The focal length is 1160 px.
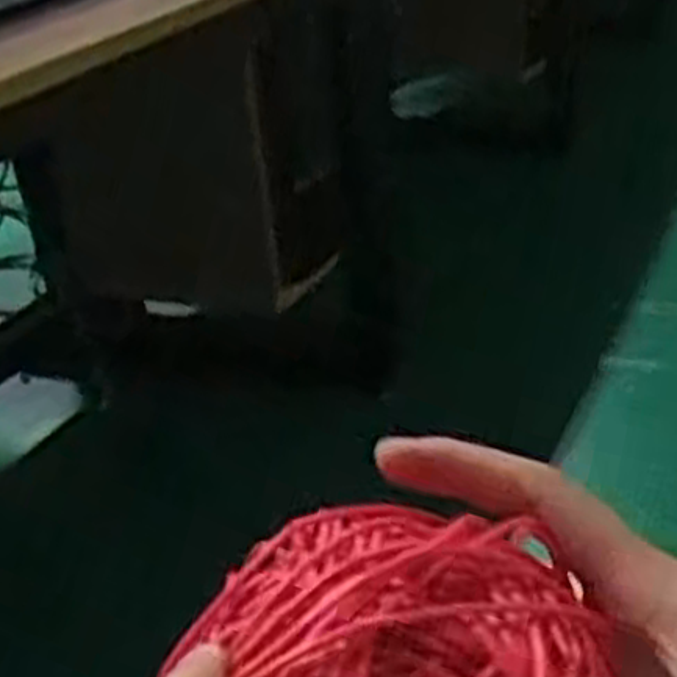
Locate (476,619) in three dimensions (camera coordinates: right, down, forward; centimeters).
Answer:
(3.0, 6.2, 25.0)

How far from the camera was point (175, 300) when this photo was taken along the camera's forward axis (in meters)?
2.556

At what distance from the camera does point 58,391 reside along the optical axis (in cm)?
249.1

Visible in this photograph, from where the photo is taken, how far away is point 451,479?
11.64 inches

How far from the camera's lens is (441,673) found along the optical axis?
0.243m

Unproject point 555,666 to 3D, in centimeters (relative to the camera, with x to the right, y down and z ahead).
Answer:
(4.9, 7.5, 25.5)

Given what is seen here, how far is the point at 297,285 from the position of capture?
7.402 ft

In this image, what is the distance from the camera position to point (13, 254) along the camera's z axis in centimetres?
248.1

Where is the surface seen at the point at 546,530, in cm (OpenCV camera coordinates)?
(5.3, 4.9, 29.1)

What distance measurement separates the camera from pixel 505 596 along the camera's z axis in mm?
259

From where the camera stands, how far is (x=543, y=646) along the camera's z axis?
0.253 m

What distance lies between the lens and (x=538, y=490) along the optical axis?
0.292 metres
